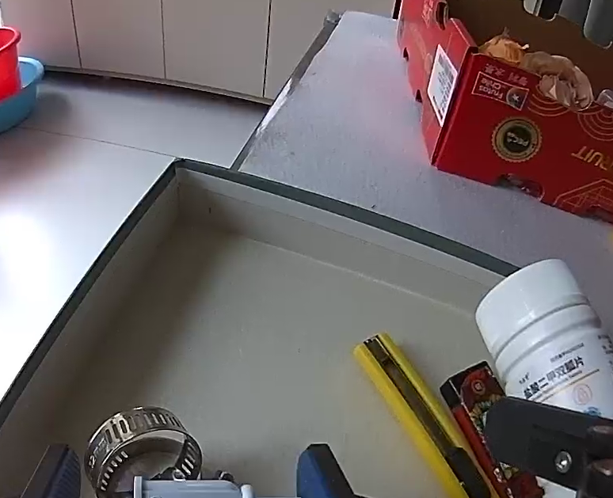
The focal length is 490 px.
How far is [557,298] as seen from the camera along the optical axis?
129 mm

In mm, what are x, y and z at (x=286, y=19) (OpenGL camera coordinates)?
(-20, 562, -1100)

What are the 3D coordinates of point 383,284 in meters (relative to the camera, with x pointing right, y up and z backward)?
(0.037, -0.016, -0.227)

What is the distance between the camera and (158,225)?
0.673 feet

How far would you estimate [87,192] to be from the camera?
1027 millimetres

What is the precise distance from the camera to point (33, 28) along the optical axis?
1231 mm

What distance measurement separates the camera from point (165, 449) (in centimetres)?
13.6

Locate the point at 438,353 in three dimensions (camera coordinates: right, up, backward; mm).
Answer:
(59, -43, -207)

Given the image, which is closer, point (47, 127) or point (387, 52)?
point (387, 52)

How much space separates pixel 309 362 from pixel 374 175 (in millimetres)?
145

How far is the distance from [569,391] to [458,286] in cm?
10.0

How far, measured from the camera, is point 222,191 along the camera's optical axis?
0.21 meters

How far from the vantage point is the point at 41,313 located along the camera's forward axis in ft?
2.58

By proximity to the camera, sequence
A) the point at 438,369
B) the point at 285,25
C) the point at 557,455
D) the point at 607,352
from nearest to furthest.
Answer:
1. the point at 557,455
2. the point at 607,352
3. the point at 438,369
4. the point at 285,25

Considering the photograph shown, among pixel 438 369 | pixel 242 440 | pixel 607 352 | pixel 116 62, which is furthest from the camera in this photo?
pixel 116 62

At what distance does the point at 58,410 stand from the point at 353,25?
48.2 centimetres

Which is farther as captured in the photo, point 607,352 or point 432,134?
point 432,134

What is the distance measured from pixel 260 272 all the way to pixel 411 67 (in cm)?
27.6

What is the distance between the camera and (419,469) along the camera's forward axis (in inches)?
6.59

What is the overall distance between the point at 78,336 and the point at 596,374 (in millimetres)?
169

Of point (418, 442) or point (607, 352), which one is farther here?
point (418, 442)

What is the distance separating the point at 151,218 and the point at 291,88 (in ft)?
0.66

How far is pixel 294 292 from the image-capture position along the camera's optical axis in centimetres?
21.4
